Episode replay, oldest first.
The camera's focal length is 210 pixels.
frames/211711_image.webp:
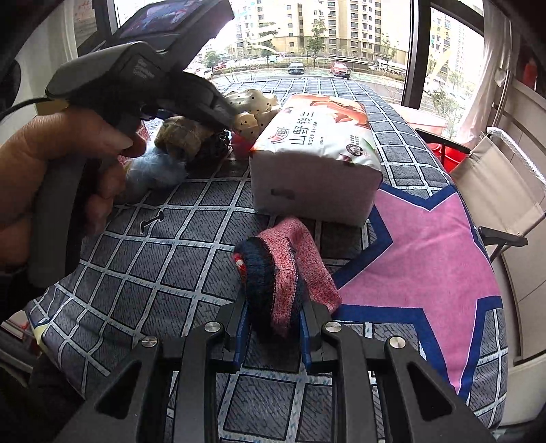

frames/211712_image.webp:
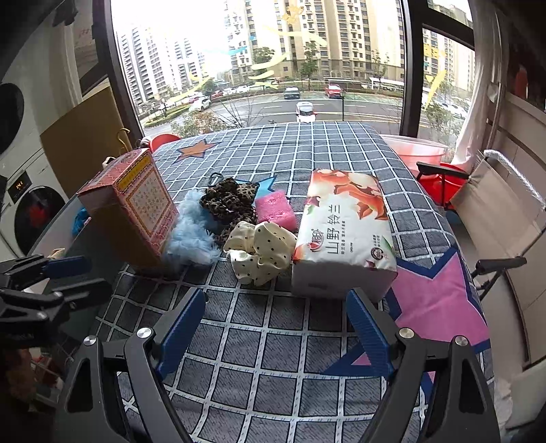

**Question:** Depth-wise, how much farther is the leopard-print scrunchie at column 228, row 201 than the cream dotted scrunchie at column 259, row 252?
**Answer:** 7.6 centimetres

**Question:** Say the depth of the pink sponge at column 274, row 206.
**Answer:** 28.5 centimetres

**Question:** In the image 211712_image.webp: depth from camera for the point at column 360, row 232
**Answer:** 17.8 centimetres

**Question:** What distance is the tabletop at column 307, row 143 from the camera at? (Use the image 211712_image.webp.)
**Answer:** 47.9 centimetres

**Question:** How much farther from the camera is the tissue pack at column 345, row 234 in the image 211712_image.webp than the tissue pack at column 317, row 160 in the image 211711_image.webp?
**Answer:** 5.0 centimetres

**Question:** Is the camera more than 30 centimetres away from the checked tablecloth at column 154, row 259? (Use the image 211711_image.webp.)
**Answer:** No

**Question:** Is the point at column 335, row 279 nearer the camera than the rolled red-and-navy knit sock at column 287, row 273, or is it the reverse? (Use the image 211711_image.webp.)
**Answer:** The rolled red-and-navy knit sock at column 287, row 273

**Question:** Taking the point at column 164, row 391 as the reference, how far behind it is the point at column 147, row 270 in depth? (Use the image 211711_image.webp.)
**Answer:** 10.2 centimetres

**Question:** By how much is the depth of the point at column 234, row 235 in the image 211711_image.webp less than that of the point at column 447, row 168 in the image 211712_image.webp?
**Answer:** 40.6 centimetres

